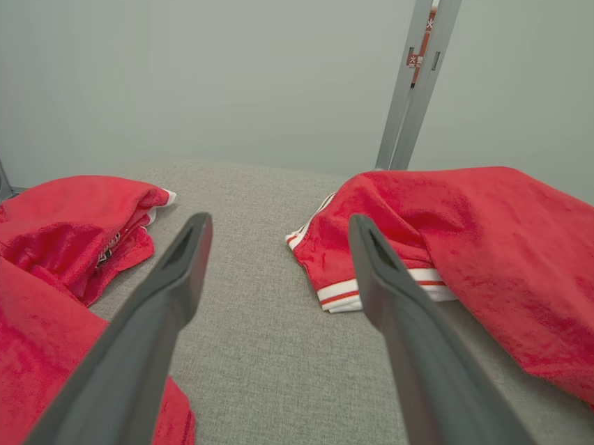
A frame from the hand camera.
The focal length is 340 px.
**Depth to the red garment @ (x=521, y=260), please. Tell me briefly.**
The red garment @ (x=521, y=260) has a depth from the camera of 25.1 cm.

**At what distance from the camera does point (x=222, y=243) appear? Tell me briefly.**
The depth of point (x=222, y=243) is 32.8 cm.

**Order point (x=189, y=36) and point (x=482, y=212) by distance to the camera: which is closest? Tell me briefly.**
Between point (x=189, y=36) and point (x=482, y=212), the one closer to the camera is point (x=482, y=212).

